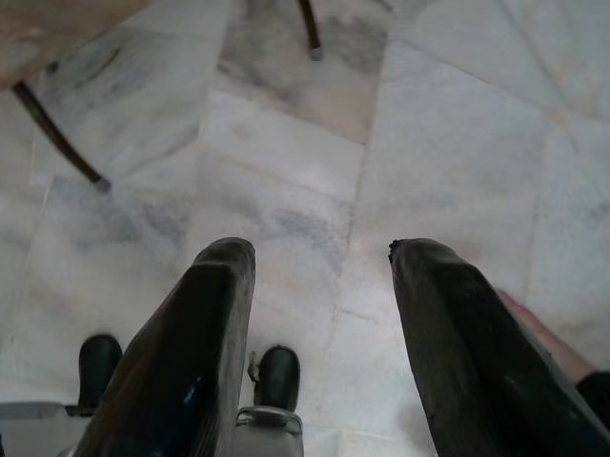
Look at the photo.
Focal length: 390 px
the surface at (172, 198) camera distance: 680 millimeters
the surface at (315, 270) camera distance: 660 millimeters
the surface at (396, 66) camera distance: 720 millimeters
the surface at (95, 84) camera distance: 723 millimeters
the surface at (333, 21) camera distance: 732 millimeters
the surface at (564, 258) camera distance: 670 millimeters
